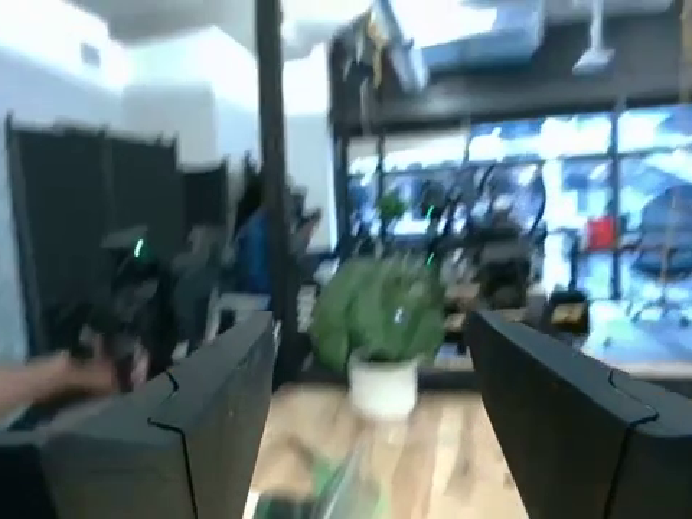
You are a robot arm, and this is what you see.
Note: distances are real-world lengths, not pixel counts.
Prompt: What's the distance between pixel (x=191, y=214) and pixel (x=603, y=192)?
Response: My estimate is 3.43 m.

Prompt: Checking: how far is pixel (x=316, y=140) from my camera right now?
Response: Close to 3.74 m.

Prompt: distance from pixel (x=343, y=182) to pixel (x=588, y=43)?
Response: It comes to 2.57 m.

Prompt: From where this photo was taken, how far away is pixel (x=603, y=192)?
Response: Maybe 4.01 m.

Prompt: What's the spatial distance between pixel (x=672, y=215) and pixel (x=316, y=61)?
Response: Close to 3.19 m.

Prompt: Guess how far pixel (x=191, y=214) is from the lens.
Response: About 3.64 m from the camera.

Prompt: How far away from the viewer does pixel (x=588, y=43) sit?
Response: It's about 3.98 m away.

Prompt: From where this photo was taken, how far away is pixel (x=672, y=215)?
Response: Maybe 3.91 m.

